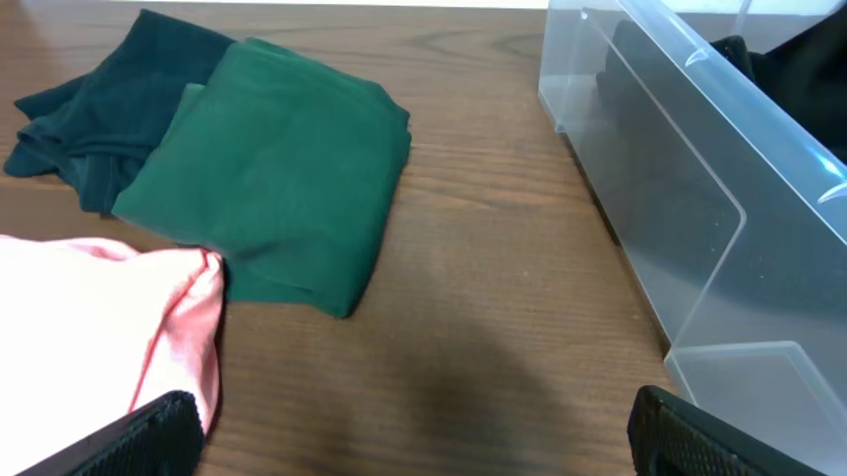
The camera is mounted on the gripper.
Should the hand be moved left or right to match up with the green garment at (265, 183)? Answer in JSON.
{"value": "left"}

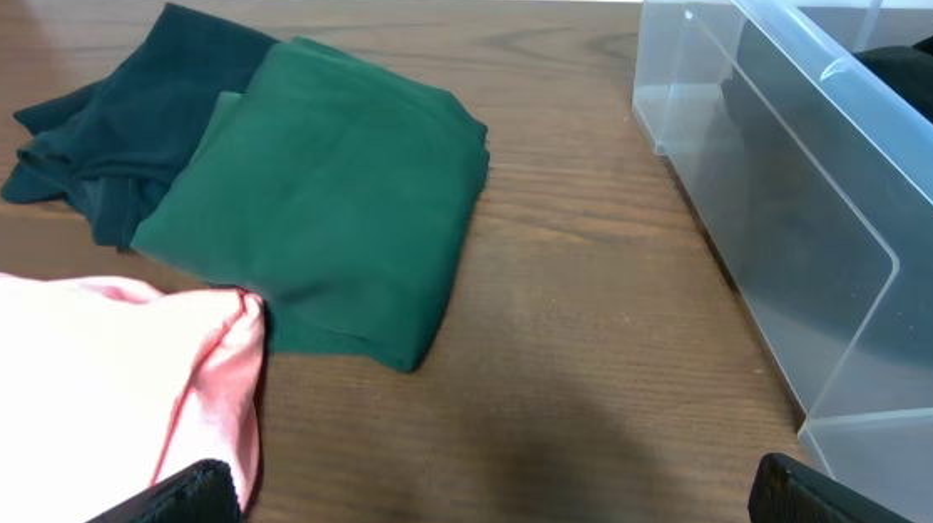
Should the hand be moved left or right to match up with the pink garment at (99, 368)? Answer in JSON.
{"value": "left"}

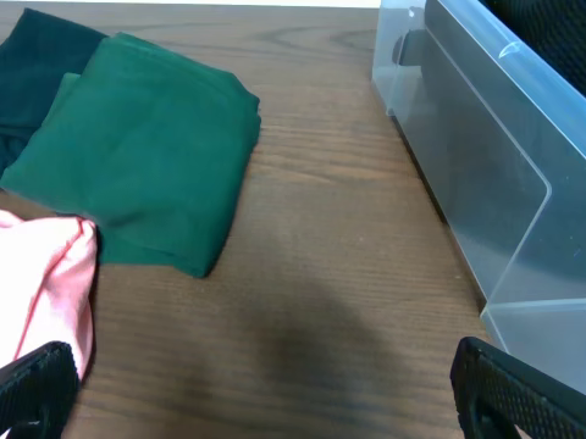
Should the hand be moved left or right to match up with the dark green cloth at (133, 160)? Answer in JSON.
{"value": "left"}

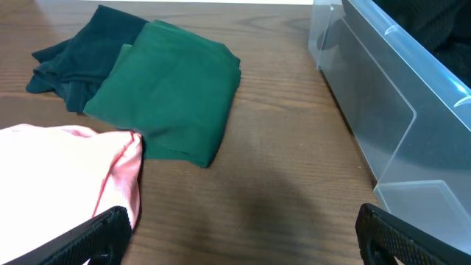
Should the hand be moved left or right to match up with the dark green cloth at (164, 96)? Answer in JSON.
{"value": "left"}

